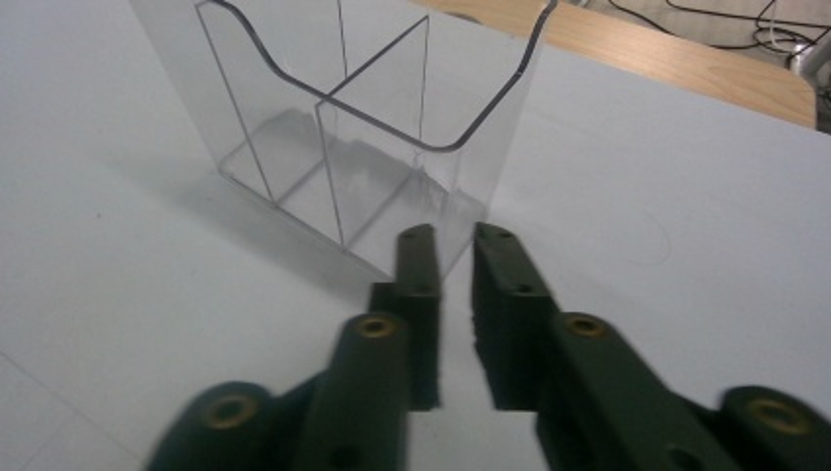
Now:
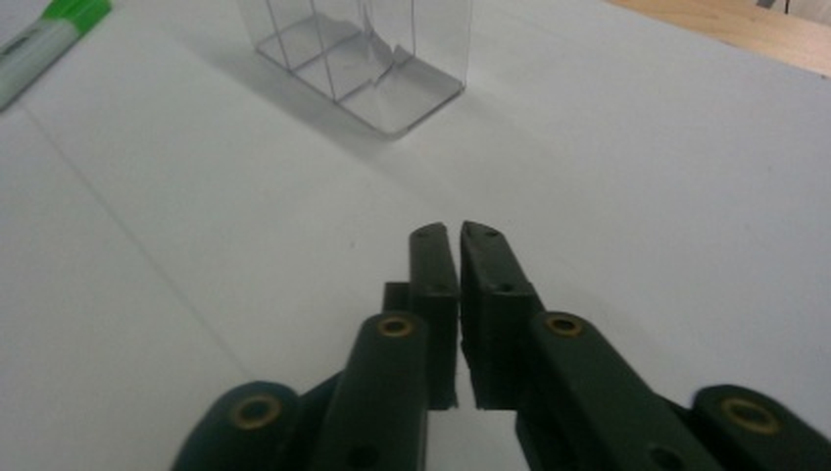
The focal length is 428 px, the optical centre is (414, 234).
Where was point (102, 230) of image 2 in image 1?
out of view
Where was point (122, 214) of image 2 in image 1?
out of view
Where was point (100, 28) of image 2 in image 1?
out of view
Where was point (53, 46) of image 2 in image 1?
out of view
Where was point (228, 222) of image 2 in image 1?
out of view
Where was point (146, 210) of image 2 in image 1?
out of view
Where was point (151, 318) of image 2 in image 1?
out of view
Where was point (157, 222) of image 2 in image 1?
out of view
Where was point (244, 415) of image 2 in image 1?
on the gripper
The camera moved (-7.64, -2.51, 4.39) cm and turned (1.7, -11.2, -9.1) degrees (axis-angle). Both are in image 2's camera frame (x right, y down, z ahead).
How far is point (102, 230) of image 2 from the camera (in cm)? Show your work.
Same point in image 1: out of view, so can't triangulate
Depth by eye ≈ 18.4 cm
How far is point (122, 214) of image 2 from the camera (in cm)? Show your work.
Same point in image 1: out of view, so can't triangulate
Depth by eye ≈ 18.9 cm
